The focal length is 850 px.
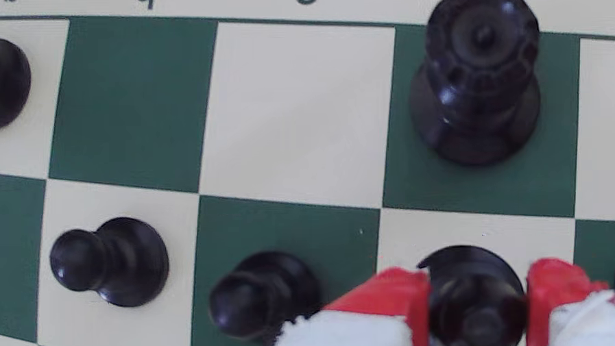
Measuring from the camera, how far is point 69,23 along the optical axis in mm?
184

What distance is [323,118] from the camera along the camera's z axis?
0.556ft

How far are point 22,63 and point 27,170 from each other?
2.4cm

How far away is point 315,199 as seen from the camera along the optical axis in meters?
0.168

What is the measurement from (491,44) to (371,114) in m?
0.055

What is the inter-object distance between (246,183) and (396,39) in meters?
0.042

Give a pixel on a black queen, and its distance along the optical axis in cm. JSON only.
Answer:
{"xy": [478, 72], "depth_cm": 11.5}

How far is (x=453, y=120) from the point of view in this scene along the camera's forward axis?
14.5 centimetres

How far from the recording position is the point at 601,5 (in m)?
0.162

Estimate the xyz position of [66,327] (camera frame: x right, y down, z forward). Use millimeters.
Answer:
(-54, 34, 174)

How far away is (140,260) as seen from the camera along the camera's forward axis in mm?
165

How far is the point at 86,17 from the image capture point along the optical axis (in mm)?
183

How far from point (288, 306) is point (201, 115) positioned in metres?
0.045

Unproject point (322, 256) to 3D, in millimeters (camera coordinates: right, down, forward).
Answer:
(3, 16, 166)

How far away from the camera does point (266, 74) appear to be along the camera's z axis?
0.173m
